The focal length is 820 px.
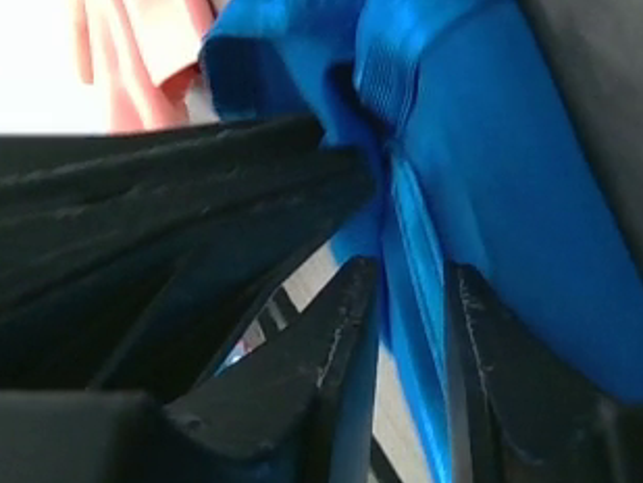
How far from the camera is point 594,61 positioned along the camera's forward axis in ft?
0.346

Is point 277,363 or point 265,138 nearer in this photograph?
point 277,363

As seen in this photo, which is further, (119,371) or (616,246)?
(119,371)

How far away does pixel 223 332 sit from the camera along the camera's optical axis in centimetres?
15.8

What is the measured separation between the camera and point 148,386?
0.502 feet

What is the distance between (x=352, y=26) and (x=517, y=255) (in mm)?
49

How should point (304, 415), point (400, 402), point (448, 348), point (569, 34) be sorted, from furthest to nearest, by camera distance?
point (400, 402) > point (448, 348) > point (569, 34) > point (304, 415)

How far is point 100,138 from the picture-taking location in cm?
14.1

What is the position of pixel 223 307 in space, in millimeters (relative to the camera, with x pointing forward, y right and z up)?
(155, -18, -12)

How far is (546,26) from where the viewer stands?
113mm

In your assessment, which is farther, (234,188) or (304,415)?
(234,188)

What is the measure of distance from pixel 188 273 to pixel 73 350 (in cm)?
2.1

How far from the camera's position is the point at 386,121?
0.137m

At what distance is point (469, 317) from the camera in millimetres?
110

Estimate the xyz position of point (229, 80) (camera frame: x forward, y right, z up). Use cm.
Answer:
(16.1, -1.8, 3.2)

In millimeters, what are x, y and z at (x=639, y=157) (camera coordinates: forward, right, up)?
(105, 43, 11)

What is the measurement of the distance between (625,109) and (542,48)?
1.9 cm

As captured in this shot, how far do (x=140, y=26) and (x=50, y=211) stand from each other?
21.0cm

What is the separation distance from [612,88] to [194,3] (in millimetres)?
229

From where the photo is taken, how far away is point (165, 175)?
0.458 ft

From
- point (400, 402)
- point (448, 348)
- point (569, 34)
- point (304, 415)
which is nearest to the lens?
point (304, 415)

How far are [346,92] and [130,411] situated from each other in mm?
110

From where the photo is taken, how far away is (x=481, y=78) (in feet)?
0.374
